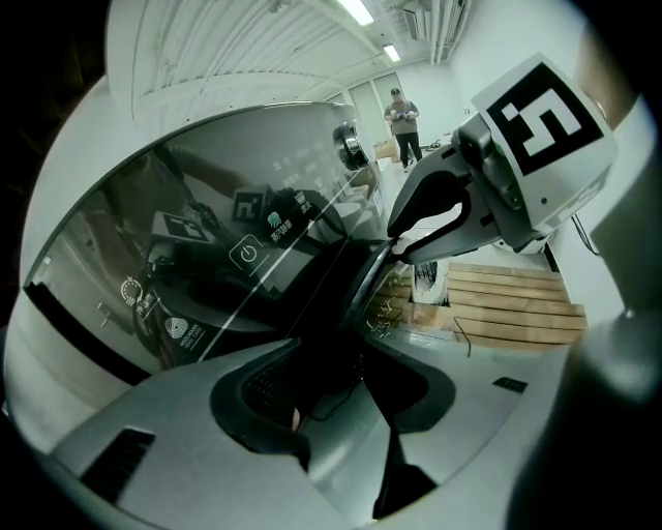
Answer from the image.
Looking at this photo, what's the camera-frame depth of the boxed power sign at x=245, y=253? 8.6cm.
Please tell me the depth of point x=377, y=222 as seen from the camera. 23.7cm.
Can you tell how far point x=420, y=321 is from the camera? 84.0cm.
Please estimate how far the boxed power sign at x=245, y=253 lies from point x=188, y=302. 4.1cm.
